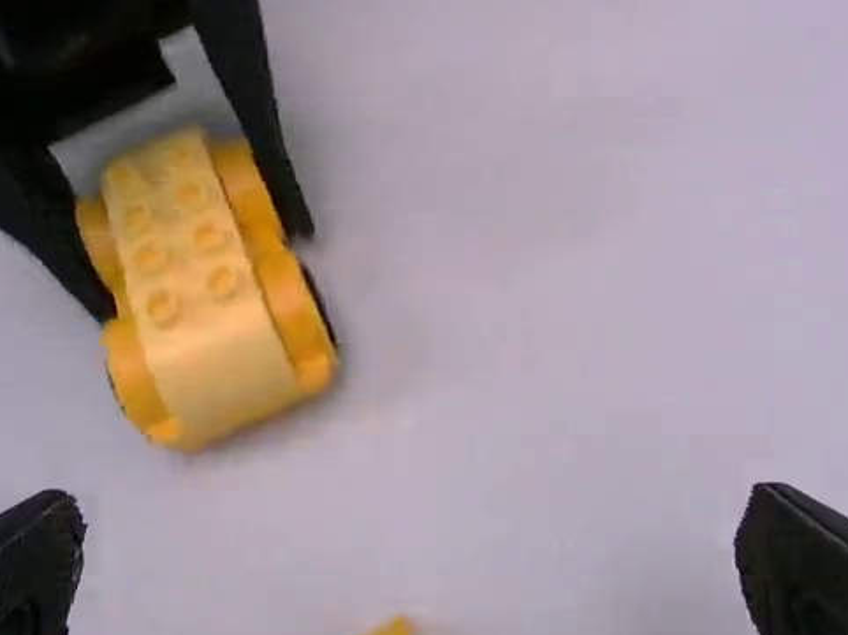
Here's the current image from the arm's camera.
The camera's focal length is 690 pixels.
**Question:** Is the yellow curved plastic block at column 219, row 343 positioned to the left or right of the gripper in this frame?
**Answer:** left

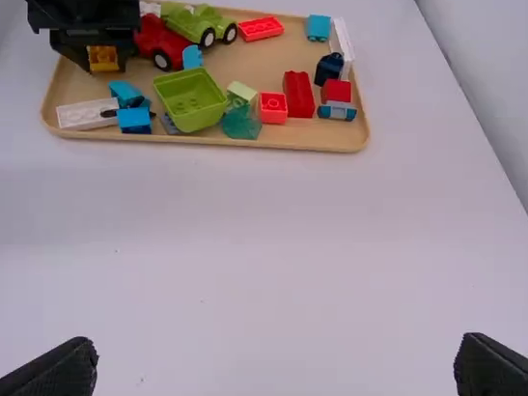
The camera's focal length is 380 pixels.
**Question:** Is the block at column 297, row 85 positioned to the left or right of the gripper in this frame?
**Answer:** right

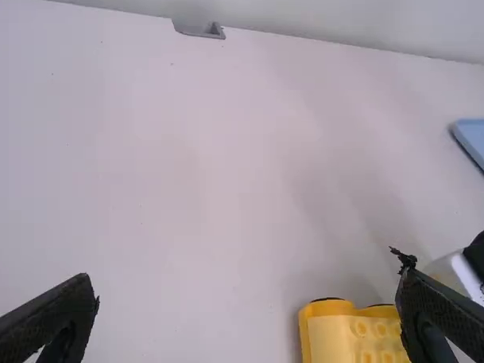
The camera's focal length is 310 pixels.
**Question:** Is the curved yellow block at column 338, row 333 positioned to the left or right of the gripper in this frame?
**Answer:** right

